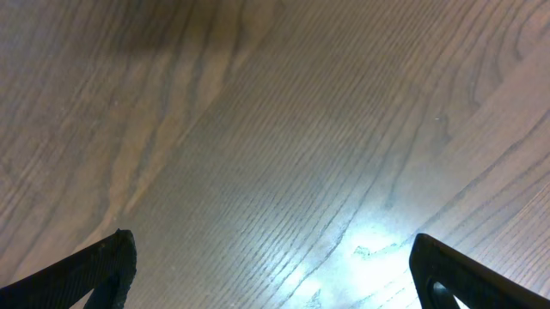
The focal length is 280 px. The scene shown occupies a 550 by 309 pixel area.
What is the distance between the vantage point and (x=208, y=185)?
0.790ft

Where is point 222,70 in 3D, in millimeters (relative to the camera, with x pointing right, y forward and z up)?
(-41, 227, 67)

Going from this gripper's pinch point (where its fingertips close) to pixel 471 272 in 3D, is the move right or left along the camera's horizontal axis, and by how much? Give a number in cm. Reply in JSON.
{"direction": "right", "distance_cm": 5.1}

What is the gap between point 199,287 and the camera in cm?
25.5

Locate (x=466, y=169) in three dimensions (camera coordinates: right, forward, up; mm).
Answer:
(172, 246, -14)

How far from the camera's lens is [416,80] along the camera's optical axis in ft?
0.763

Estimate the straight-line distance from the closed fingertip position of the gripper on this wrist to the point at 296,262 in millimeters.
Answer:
174

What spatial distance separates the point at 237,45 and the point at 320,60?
6.8 centimetres

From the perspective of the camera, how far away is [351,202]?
247 mm

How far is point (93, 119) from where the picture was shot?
0.230 m

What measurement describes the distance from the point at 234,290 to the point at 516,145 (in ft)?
0.936

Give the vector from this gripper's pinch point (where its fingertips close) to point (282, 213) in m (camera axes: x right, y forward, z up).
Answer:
(0.009, 0.152, -0.018)

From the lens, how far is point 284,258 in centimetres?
25.3

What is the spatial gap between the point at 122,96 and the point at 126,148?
43 mm

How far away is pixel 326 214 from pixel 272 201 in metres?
0.049

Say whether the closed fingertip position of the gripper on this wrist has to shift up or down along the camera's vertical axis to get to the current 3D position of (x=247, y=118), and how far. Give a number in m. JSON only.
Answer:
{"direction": "up", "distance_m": 0.064}

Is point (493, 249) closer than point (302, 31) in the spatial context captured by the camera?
No

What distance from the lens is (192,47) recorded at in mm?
223

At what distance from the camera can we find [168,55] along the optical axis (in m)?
0.224

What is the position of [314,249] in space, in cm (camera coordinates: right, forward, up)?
(3.9, 25.3, -8.7)

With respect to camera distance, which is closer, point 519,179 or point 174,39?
point 174,39

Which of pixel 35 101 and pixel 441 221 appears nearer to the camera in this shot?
pixel 35 101

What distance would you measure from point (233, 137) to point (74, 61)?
0.141 meters

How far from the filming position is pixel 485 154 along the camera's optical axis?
244mm

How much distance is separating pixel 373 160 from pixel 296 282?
13.3cm
